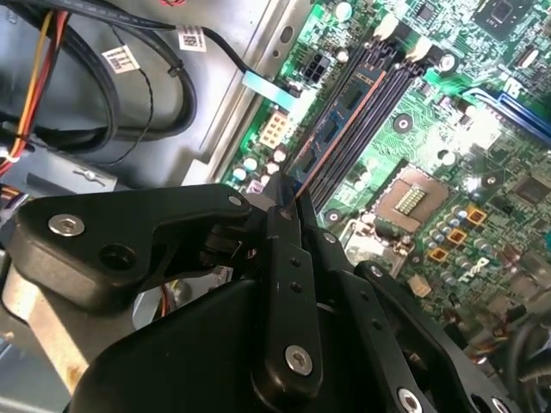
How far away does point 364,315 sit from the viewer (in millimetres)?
83

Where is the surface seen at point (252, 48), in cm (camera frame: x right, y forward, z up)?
(-1.3, 19.8, 9.2)

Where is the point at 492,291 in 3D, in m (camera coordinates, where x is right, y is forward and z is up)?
(0.175, 0.270, -0.068)

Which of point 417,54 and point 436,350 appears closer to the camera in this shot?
point 436,350

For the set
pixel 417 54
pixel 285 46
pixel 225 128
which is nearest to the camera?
pixel 417 54

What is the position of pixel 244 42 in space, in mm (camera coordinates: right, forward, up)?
(-18, 197, 95)

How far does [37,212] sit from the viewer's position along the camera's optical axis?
0.07m

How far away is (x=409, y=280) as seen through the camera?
0.26m

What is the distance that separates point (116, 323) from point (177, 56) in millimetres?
168

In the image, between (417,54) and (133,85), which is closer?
(417,54)

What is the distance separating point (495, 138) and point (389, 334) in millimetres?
184

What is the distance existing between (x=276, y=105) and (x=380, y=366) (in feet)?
0.51

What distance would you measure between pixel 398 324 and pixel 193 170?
16.5cm

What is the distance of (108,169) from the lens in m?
0.23

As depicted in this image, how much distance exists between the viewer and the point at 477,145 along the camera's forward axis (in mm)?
212

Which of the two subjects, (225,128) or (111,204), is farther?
(225,128)

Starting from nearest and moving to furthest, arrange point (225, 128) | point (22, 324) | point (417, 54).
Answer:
point (22, 324)
point (417, 54)
point (225, 128)

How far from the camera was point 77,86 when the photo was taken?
0.674ft

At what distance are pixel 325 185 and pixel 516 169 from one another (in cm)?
12.6

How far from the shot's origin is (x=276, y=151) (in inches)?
7.96

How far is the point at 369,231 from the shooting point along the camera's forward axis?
238 millimetres

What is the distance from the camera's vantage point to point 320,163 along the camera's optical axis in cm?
16.8
